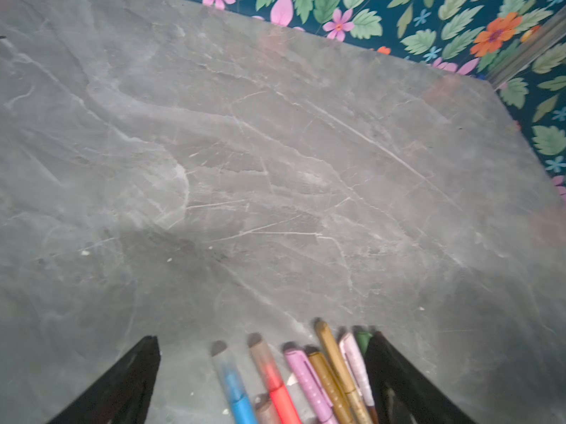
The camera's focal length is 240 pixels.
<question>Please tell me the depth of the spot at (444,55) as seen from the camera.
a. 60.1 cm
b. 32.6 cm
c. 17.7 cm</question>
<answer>a</answer>
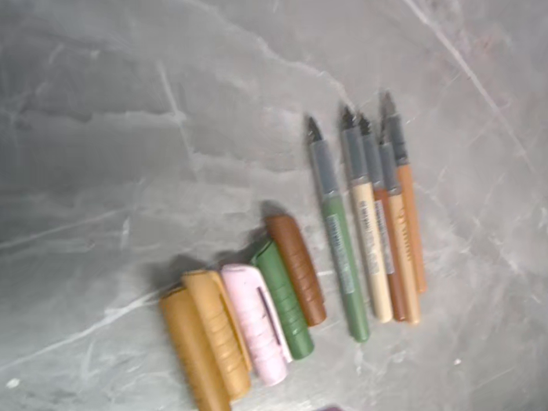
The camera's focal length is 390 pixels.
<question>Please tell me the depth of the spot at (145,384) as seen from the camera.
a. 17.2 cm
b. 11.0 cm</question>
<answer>a</answer>
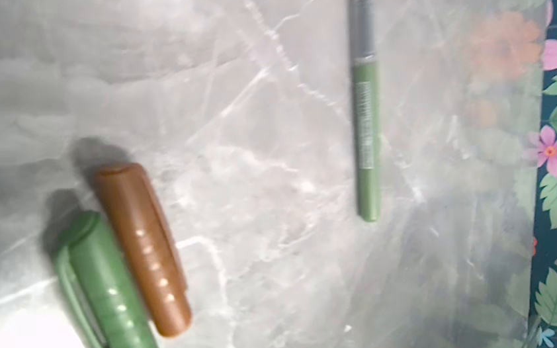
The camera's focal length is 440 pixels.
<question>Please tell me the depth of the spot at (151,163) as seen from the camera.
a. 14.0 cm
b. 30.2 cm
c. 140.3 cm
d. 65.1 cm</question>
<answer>a</answer>
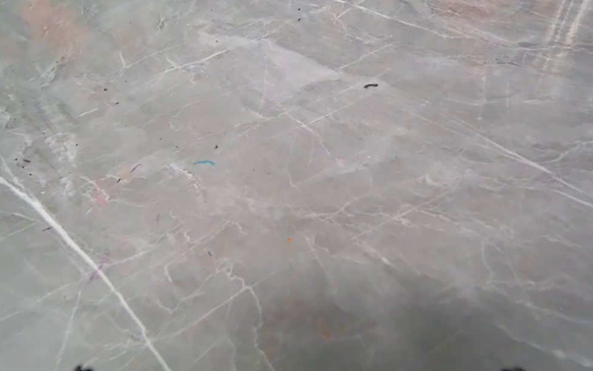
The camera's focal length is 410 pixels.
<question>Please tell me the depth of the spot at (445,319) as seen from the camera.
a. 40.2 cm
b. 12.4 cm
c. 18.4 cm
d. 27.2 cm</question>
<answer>c</answer>
